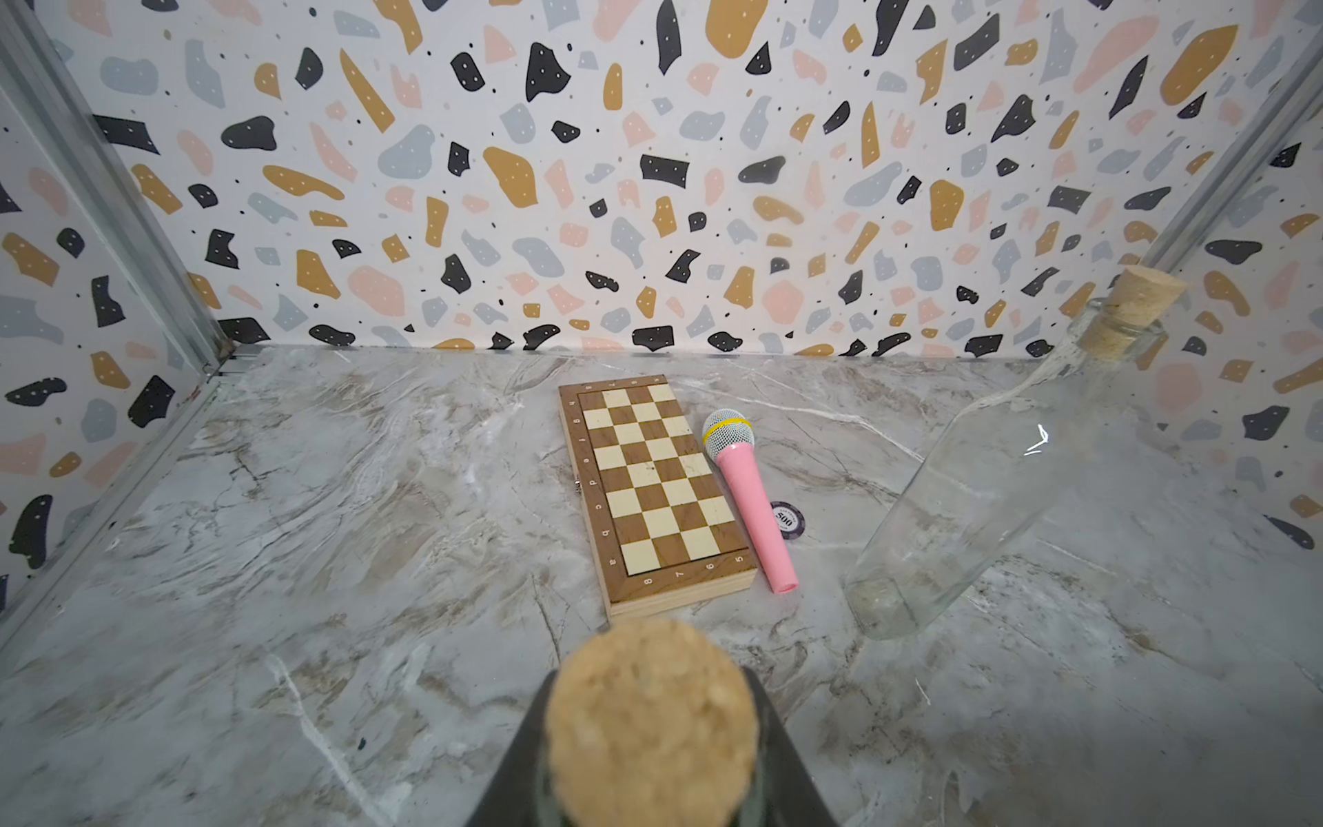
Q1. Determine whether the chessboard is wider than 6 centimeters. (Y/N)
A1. Y

